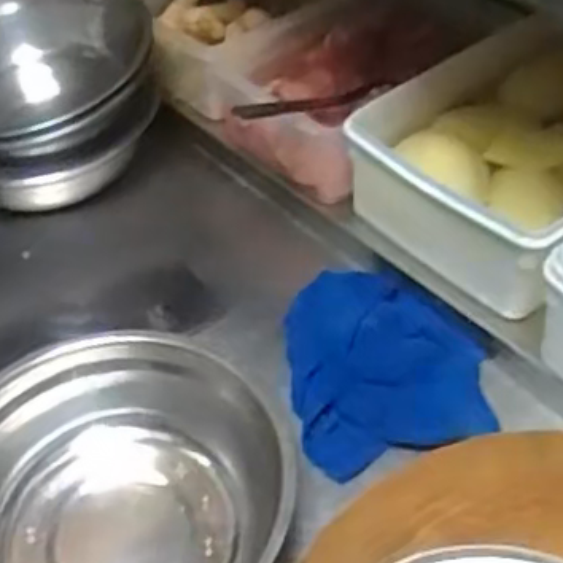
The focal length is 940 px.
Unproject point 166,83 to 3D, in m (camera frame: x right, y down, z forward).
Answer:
(-0.111, -0.191, 0.899)

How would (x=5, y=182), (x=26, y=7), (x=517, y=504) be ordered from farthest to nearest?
1. (x=26, y=7)
2. (x=5, y=182)
3. (x=517, y=504)

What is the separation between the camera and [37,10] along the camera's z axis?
898mm

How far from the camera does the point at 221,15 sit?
2.943 ft

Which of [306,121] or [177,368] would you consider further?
[306,121]

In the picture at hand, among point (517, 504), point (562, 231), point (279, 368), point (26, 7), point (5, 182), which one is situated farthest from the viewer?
point (26, 7)

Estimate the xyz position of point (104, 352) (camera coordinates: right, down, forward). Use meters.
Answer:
(-0.124, 0.049, 0.669)

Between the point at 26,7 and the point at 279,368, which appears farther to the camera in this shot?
the point at 26,7

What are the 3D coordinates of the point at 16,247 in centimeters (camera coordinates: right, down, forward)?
(-23.2, -3.0, 82.9)

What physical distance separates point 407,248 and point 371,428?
16.3 centimetres

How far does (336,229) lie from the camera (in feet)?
2.69

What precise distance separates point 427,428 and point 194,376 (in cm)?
16.7

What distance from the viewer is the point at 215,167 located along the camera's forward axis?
904 mm

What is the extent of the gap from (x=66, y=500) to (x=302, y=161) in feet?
1.11

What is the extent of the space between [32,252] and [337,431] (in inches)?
12.77

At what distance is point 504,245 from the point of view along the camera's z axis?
65.3 cm

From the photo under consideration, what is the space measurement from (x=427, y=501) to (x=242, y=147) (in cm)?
44.5

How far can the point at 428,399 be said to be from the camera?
0.68 metres

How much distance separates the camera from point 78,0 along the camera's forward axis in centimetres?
89.5

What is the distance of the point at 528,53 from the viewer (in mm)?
813

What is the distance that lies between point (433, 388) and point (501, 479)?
5.66 inches

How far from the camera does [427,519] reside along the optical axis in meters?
0.53

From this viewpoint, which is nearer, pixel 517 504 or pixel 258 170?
pixel 517 504
